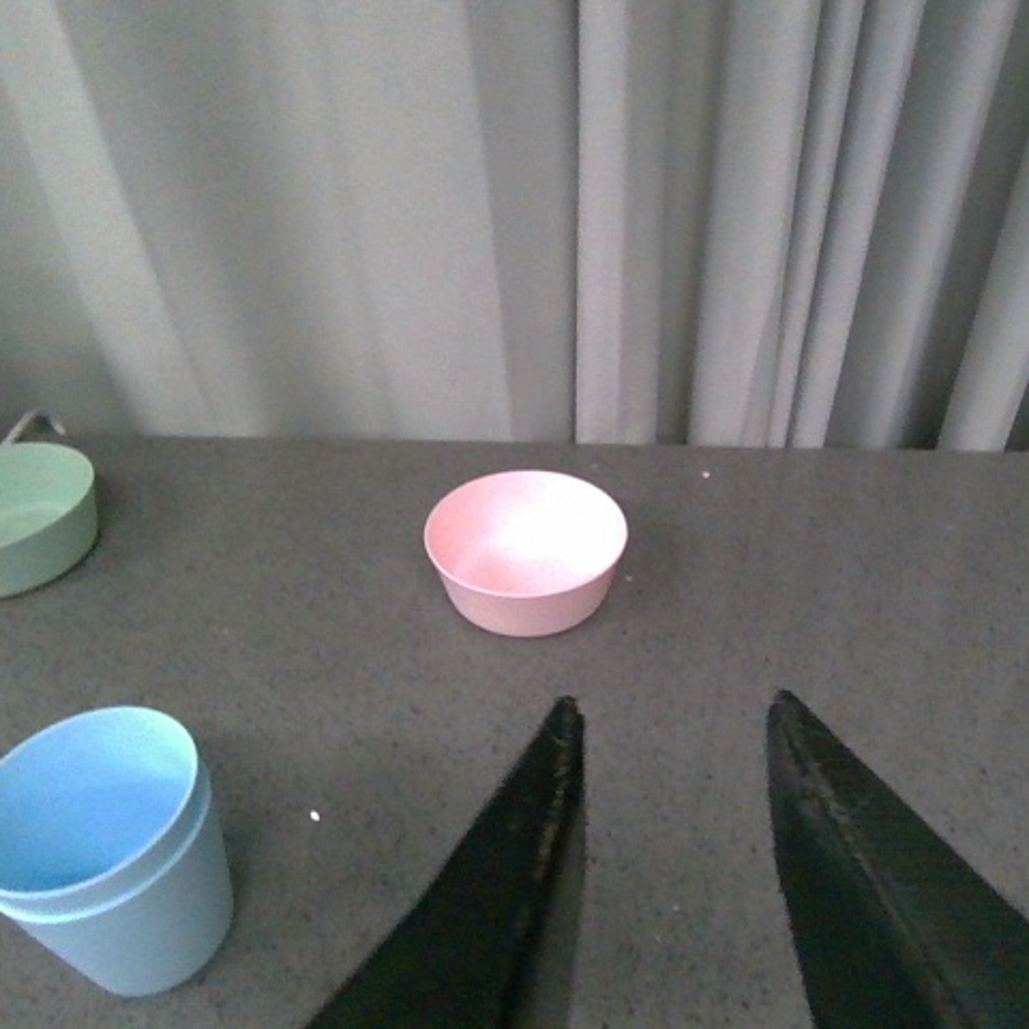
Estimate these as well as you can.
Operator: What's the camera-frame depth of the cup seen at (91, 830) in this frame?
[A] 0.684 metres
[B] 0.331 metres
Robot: B
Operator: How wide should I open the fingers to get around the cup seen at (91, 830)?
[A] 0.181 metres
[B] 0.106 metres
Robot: B
